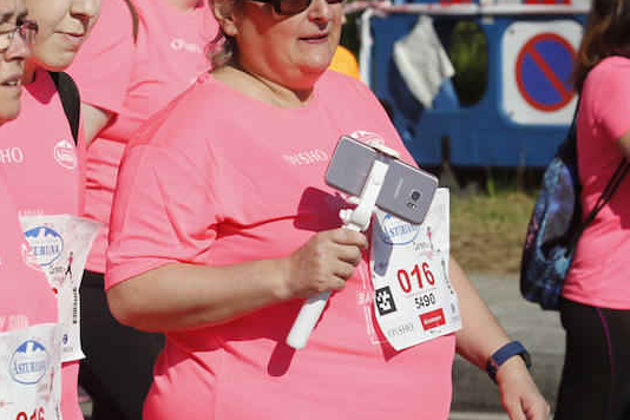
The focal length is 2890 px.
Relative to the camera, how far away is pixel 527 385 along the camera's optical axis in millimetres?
5837

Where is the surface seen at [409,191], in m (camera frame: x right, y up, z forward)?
(0.17, 0.03, 5.06)

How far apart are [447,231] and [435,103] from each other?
49.5 feet

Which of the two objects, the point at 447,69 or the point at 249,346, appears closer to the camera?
the point at 249,346

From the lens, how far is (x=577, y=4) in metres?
21.3

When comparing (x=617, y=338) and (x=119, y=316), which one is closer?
(x=119, y=316)

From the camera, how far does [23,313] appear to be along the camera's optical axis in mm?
4731

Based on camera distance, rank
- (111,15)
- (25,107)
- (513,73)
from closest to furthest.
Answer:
1. (25,107)
2. (111,15)
3. (513,73)

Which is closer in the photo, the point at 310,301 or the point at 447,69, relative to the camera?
the point at 310,301

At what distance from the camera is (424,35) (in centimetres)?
2196

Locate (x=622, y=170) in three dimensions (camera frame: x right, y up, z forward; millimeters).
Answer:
(887, 114, 8358)

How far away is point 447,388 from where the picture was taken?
18.1 ft

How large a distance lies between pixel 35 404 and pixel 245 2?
3.46ft

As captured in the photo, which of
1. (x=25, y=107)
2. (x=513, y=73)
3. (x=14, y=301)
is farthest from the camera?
(x=513, y=73)

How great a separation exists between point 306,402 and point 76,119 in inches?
59.3

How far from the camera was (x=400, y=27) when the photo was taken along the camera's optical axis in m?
22.1

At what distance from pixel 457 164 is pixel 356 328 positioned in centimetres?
1676

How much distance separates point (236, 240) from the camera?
17.3ft

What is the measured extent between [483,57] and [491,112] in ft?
22.8

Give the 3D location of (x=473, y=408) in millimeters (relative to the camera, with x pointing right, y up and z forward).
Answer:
(733, -918, 13368)

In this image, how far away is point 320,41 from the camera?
5480mm

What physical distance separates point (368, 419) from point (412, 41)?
16.9 metres

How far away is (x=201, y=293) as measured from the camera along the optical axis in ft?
16.6
